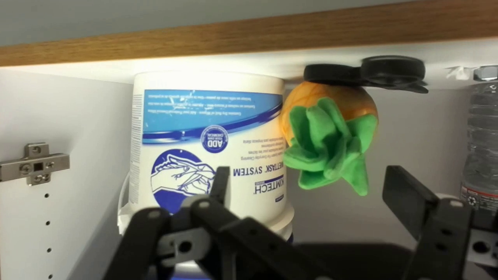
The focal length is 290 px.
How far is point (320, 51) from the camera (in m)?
0.15
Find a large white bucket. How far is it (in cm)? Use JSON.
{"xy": [204, 121], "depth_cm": 23.7}
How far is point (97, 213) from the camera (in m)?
0.37
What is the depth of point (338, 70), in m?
0.19
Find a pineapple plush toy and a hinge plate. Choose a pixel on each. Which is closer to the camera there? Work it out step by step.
Pineapple plush toy: pixel (329, 118), depth ~ 18.1 cm
Hinge plate: pixel (33, 167), depth ~ 28.4 cm
Depths: 18.1 < 28.4
Answer: pineapple plush toy
